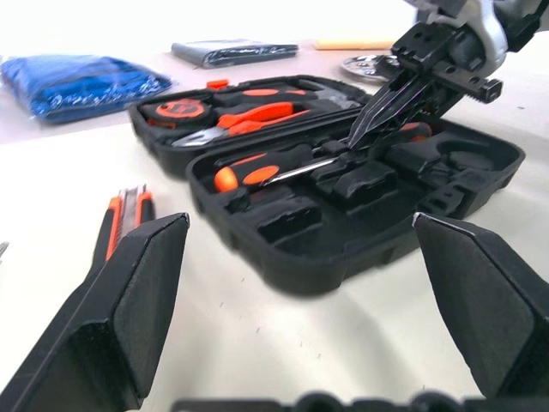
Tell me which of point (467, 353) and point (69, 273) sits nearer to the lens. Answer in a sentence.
Point (467, 353) is closest.
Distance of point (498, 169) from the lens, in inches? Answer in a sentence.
It's about 10.0 inches away.
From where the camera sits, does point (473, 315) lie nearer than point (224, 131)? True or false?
true
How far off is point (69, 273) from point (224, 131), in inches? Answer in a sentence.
It comes to 6.4 inches.
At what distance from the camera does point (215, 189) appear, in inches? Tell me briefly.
Close to 9.0 inches.
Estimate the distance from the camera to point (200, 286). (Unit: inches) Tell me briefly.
6.7 inches or so.
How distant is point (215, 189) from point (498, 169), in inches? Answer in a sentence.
The distance is about 8.3 inches.
